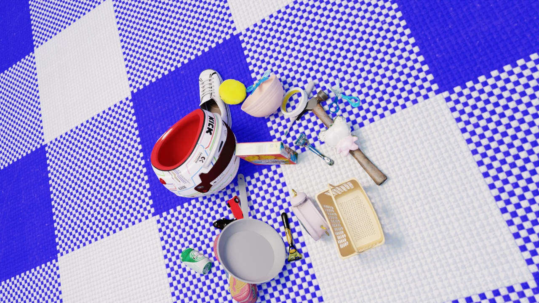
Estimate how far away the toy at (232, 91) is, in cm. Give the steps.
Endpoints: (218, 92), (246, 92)
Physical span: about 9.3 cm
Span in the image = 246 - 218 = 28 px
Focal length: about 390 px
Depth = focal length * physical span / span in the image = 390 * 9.3 / 28 = 129.5 cm
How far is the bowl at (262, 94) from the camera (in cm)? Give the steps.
Endpoints: (244, 112), (278, 78)
Physical span: about 14.7 cm
Span in the image = sqrt((278 - 244)^2 + (112 - 78)^2) = 48 px
Depth = focal length * physical span / span in the image = 390 * 14.7 / 48 = 119.4 cm
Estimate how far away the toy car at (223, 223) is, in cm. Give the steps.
Endpoints: (212, 225), (236, 219)
Physical span: about 7.5 cm
Span in the image = sqrt((236 - 212)^2 + (225 - 219)^2) = 25 px
Depth = focal length * physical span / span in the image = 390 * 7.5 / 25 = 117.0 cm
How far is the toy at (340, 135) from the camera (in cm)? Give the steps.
Endpoints: (332, 123), (357, 149)
Physical span: about 10.1 cm
Span in the image = sqrt((357 - 332)^2 + (149 - 123)^2) = 36 px
Depth = focal length * physical span / span in the image = 390 * 10.1 / 36 = 109.4 cm
